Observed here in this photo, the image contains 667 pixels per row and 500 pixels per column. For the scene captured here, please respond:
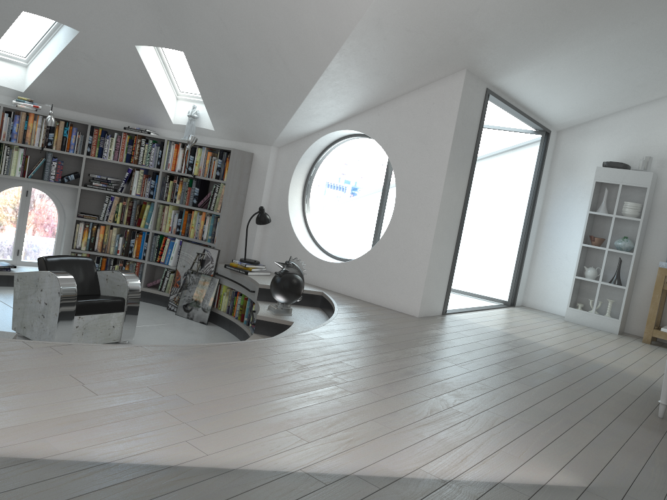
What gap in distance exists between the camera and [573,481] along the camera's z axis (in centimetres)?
248

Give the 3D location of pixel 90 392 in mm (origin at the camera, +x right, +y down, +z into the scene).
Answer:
(-1042, 687, 2474)

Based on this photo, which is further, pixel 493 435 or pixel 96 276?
pixel 96 276

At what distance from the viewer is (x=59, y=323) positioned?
4.78 m

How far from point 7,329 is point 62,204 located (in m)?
2.37

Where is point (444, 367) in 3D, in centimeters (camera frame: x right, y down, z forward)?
(76, 93, 397)

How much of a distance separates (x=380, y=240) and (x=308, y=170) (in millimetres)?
1497

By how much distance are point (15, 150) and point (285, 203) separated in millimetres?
3119

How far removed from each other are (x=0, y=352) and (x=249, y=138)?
4.57 m

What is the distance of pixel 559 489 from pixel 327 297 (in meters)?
3.74

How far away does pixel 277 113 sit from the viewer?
6162 millimetres

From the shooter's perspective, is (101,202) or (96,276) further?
(101,202)

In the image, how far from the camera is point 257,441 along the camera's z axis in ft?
7.55

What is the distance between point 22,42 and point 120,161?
13.7 m

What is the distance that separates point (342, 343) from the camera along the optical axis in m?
4.11

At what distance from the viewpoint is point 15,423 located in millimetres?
2089

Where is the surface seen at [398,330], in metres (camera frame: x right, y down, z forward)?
(0.56, 0.83, 4.91)

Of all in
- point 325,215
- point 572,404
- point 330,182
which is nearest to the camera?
point 572,404

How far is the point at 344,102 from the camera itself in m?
5.90

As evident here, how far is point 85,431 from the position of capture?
2127 millimetres

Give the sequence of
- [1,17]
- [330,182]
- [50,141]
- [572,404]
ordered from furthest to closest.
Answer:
[330,182], [50,141], [1,17], [572,404]

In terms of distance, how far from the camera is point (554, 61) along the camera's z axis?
5.67 m

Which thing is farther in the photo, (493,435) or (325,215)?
(325,215)
